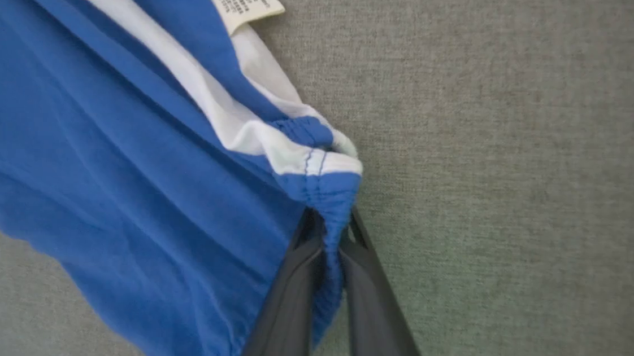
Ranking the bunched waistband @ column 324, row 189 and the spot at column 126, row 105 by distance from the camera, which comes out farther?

The spot at column 126, row 105.

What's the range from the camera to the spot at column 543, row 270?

Around 10.2 centimeters.

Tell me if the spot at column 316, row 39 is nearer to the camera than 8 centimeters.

No.

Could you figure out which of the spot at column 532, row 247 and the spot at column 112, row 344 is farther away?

The spot at column 112, row 344.

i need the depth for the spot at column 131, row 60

Around 12.0 centimeters.

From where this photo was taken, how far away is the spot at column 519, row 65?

Around 10.4 centimeters.

